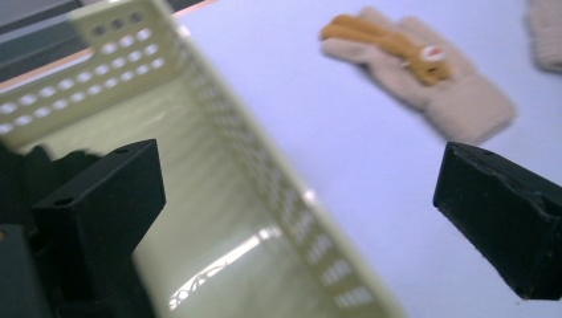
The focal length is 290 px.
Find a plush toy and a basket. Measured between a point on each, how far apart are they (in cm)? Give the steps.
Plush toy: pixel (422, 56), depth: about 26.7 cm
Basket: pixel (244, 253), depth: about 20.5 cm
Offset in the image plane: about 22.7 cm
Depth offset = 26.7 - 20.5 = 6.2 cm
Distance = sqrt(offset in the image plane^2 + depth offset^2) = sqrt(22.7^2 + 6.2^2) = 23.5 cm
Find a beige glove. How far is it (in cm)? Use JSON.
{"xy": [465, 106], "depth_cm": 25.3}
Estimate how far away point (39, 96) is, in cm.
23.4
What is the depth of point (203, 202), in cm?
22.4
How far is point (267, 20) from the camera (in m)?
0.337
